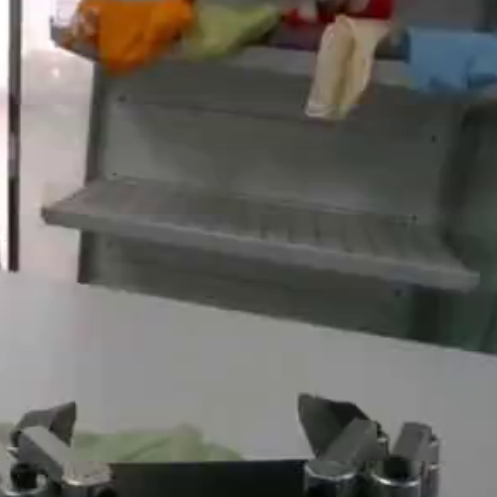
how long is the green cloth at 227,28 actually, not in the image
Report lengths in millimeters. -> 148 mm.
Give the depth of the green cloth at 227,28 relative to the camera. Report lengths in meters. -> 1.003 m.
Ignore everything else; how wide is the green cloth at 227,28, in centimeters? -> 8.2 cm.
